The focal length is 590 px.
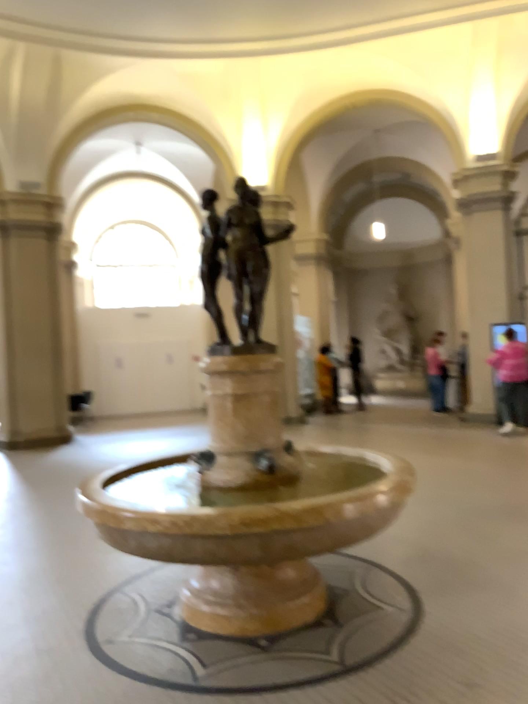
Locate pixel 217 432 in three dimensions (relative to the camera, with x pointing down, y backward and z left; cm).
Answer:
(48, -348, 28)

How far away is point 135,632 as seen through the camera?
3260 mm

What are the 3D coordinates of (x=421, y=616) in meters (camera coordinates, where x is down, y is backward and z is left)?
(1.45, -3.25, -0.85)

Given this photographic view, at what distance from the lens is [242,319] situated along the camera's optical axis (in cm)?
358

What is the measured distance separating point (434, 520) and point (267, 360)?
2.37m

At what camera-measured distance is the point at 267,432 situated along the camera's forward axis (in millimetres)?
3475

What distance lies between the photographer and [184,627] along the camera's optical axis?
10.8ft

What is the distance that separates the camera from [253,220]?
11.4 ft

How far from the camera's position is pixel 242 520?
8.75 ft

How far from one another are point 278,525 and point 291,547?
131 mm

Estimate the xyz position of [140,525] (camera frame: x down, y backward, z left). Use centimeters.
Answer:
(82, -279, 59)

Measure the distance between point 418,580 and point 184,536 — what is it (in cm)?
180

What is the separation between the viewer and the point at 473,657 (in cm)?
282

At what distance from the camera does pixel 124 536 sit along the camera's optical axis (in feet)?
9.53

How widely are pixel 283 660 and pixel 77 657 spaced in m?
1.06

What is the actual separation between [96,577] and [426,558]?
2281 millimetres

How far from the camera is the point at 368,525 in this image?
112 inches
